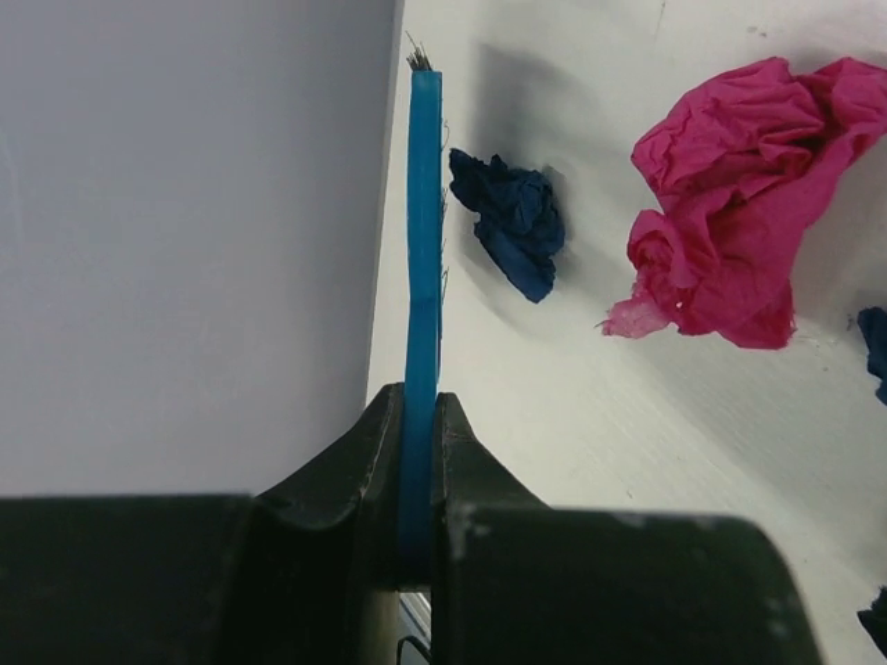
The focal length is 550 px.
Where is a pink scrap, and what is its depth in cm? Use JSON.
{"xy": [743, 165], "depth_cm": 11.8}
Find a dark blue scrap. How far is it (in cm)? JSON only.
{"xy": [519, 229], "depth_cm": 19.8}
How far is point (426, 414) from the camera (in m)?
0.120
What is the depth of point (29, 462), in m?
0.329
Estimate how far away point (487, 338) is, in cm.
26.7
